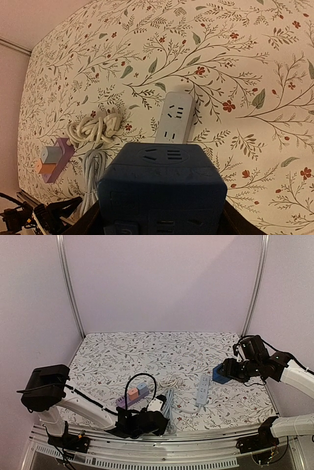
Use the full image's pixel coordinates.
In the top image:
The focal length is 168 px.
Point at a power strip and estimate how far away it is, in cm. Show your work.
Pixel: (174, 117)
Edge pixels: (161, 114), (192, 121)
Span in pixels = √((192 − 161)² + (121 − 114)²) = 32 px
Actual span ≈ 4.8 cm
Distance from the camera = focal length × actual span / span in pixels = 168 × 4.8 / 32 = 25.2 cm
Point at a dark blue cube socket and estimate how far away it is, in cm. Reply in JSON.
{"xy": [165, 181], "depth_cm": 6.8}
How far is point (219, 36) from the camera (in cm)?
25.6
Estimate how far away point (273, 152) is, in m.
0.20
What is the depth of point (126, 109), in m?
0.32
